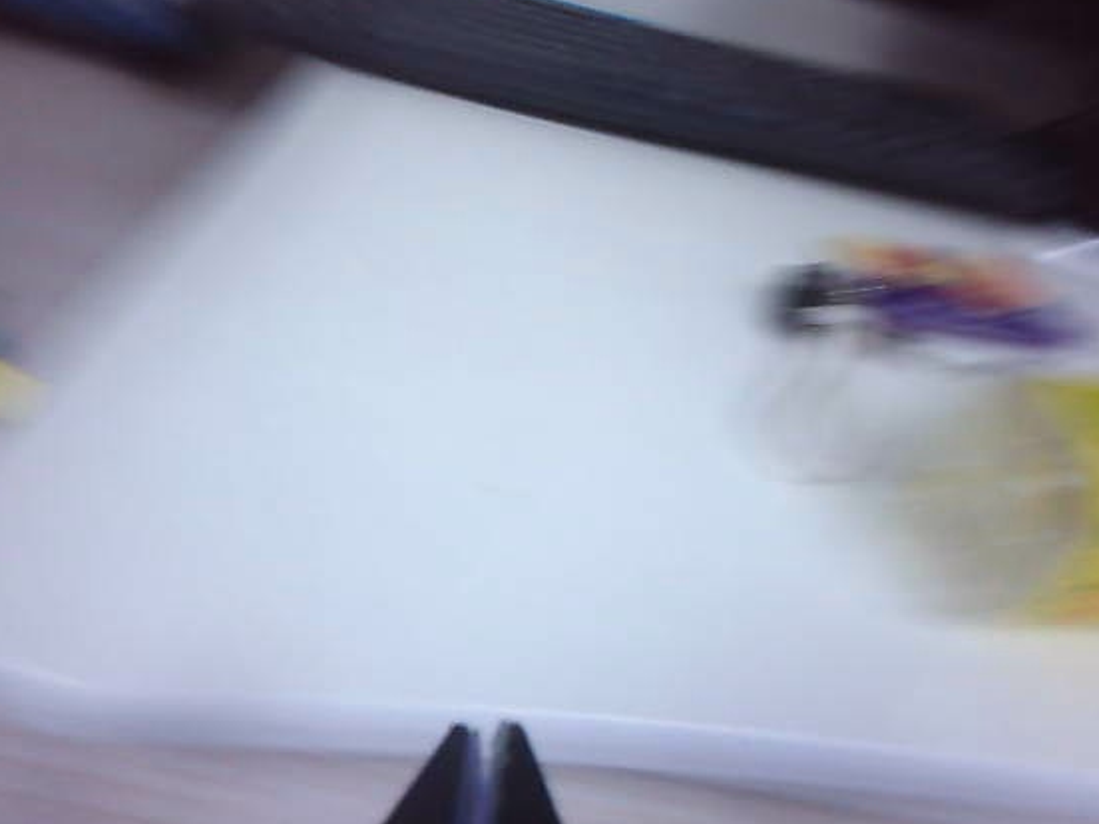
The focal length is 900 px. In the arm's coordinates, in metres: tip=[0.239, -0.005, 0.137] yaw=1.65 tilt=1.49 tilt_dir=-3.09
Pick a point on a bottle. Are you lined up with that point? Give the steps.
Bottle: at (1042, 508)
Where the gripper would land if lowered straight down: below the picture
Gap right in the picture ≈ 0.132 m
Gap up in the picture ≈ 0.111 m
Picture right, in the arm's axes = (cos(yaw), sin(yaw)) = (cos(1.65), sin(1.65)) = (-0.079, 0.997)
Picture up, in the arm's axes = (-sin(yaw), cos(yaw)) = (-0.997, -0.079)
Move = gap right * picture right + gap up * picture up = 0.132 * (-0.079, 0.997) + 0.111 * (-0.997, -0.079) = (-0.121, 0.123) m
Target = tip + move = (0.239, -0.005) + (-0.121, 0.123) = (0.118, 0.118) m
Distance to move = sqrt((-0.121)^2 + 0.123^2) = 0.173 m
Lined up (within 0.02 m)? 0.173 >= 0.02, so no
